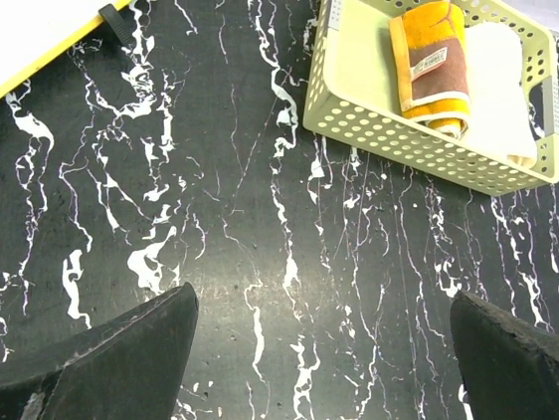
[request] Report fingertip-to-tag located at column 429, row 64 range.
A) 23 inches
B) 34 inches
C) 15 inches
[reply] C
[request] how far the towel located at column 426, row 32 from gripper fingers
A) 11 inches
B) 17 inches
[reply] B
